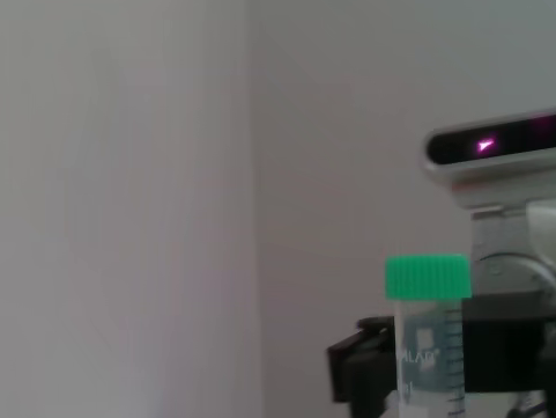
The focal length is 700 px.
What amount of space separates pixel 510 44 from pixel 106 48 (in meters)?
0.504

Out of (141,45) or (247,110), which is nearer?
(141,45)

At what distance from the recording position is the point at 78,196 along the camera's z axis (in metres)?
0.610

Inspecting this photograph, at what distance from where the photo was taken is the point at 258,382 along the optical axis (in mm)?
1001

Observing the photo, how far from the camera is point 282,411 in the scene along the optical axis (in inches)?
39.90

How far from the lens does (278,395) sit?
3.327ft

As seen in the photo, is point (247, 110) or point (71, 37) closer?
point (71, 37)

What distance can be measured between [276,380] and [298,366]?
0.040 metres

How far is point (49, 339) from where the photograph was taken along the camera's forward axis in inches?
22.28

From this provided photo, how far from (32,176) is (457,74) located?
0.571m

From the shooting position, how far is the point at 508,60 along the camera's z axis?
893mm

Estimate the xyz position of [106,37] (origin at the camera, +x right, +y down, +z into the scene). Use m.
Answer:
(-0.161, -0.161, 0.665)

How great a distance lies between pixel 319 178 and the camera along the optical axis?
3.197 feet

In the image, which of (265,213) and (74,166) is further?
(265,213)

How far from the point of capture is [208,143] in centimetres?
86.8

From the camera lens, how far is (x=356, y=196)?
961mm

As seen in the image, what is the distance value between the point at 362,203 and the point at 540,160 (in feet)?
2.095

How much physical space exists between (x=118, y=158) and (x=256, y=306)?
0.397m

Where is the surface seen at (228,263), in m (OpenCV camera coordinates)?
(-0.065, 0.071, 0.913)

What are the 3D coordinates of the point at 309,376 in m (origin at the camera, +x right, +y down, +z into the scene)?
(0.044, 0.239, 0.999)
